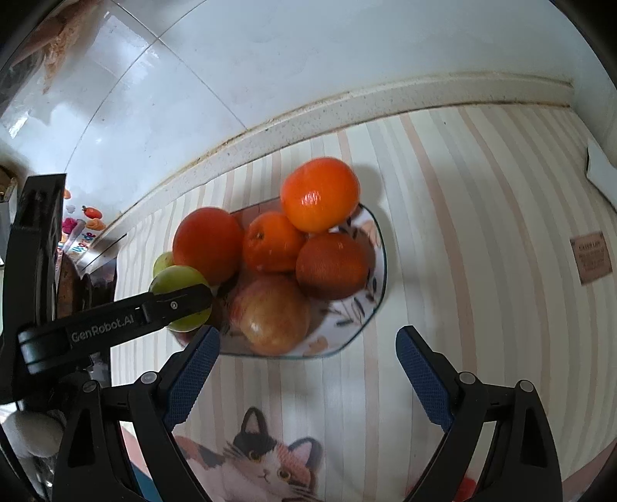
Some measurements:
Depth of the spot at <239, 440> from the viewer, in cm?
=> 20.5cm
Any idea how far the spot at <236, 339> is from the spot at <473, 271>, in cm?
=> 23.5cm
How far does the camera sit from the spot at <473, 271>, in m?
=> 0.169m
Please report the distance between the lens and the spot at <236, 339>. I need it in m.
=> 0.229m
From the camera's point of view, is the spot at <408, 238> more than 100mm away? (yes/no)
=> Yes
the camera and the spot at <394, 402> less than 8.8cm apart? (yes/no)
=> No
